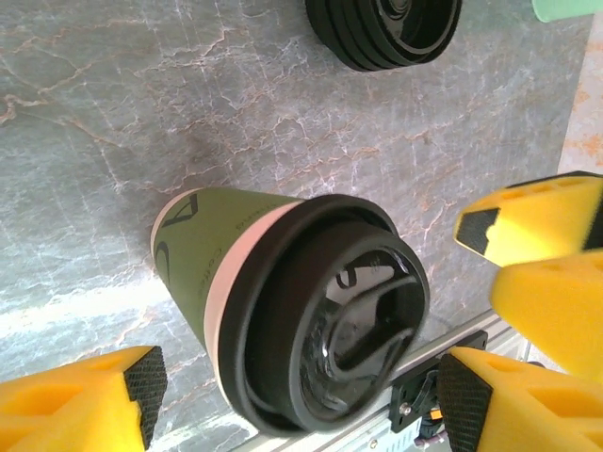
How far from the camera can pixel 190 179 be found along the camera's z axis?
208mm

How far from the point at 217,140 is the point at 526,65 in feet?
1.30

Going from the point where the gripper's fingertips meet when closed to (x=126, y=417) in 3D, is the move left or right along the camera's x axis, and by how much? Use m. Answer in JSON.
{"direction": "left", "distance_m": 0.036}

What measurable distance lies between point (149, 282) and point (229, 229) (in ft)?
0.33

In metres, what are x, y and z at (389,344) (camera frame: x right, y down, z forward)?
(0.035, 0.044, 0.140)

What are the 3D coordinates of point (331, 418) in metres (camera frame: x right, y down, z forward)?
(0.011, 0.063, 0.121)

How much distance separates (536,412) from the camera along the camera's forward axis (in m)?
0.06

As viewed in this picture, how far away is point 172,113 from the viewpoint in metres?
0.19

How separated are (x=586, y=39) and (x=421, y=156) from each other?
0.39 m

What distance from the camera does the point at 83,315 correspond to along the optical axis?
19.0 centimetres

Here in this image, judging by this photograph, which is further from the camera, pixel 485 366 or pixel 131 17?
pixel 131 17

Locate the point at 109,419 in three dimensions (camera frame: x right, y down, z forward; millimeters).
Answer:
(-35, 36, 68)

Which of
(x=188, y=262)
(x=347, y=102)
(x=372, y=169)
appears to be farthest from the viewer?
(x=372, y=169)

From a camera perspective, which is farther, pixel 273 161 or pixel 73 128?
pixel 273 161

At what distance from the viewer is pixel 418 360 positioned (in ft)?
1.41

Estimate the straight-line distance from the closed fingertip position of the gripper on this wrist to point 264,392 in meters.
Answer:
0.02

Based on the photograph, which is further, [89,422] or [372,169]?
[372,169]

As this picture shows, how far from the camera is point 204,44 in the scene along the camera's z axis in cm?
19.5

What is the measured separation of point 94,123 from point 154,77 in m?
0.04

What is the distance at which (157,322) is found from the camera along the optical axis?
217 mm

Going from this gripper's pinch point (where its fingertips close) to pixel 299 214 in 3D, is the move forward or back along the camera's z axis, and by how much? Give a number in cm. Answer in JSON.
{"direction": "forward", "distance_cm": 2.3}

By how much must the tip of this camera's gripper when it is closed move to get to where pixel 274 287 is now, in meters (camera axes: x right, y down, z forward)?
(-0.008, -0.017, 0.015)

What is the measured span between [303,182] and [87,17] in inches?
5.93

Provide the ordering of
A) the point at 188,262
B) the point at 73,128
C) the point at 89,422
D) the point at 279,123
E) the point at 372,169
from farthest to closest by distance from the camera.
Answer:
1. the point at 372,169
2. the point at 279,123
3. the point at 73,128
4. the point at 188,262
5. the point at 89,422

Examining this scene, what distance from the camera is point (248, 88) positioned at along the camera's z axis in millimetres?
216

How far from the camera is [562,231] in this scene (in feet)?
0.54

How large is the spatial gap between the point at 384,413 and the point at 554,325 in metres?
0.36
